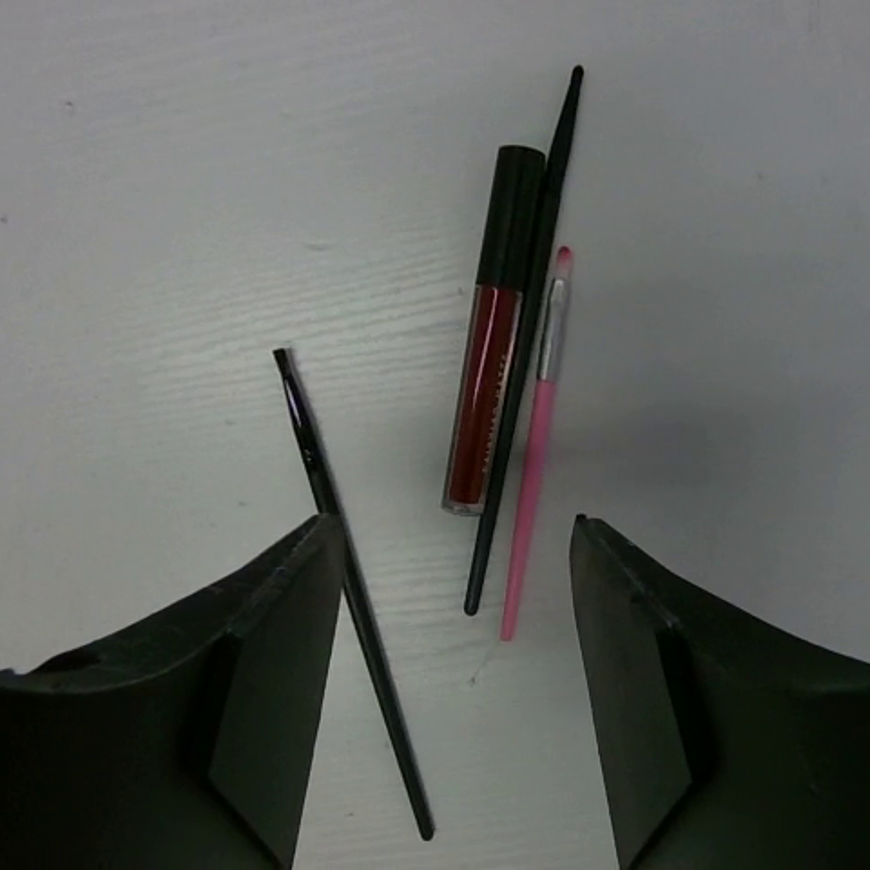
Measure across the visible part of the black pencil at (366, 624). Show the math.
True span ≈ 16.3 cm
Edges: (280, 348), (432, 836)
Span in the image = √((432 − 280)² + (836 − 348)²) = 511 px
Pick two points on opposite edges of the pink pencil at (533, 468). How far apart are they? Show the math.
True span ≈ 11.9 cm
Edges: (509, 641), (565, 246)
Span in the image = √((565 − 509)² + (641 − 246)²) = 399 px
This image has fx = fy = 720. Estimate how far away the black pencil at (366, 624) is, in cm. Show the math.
Distance = focal length × true span ÷ span in the image = 720 × 16.3 ÷ 511 = 23.0 cm
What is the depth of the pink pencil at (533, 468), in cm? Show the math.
Distance = focal length × true span ÷ span in the image = 720 × 11.9 ÷ 399 = 21.5 cm
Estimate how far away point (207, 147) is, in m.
0.207
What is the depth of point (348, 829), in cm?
23.3
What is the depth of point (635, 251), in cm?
20.2
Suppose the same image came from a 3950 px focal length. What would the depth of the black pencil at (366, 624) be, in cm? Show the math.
Distance = focal length × true span ÷ span in the image = 3950 × 16.3 ÷ 511 = 126.0 cm
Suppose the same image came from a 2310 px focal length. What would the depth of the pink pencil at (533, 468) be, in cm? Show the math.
Distance = focal length × true span ÷ span in the image = 2310 × 11.9 ÷ 399 = 68.9 cm
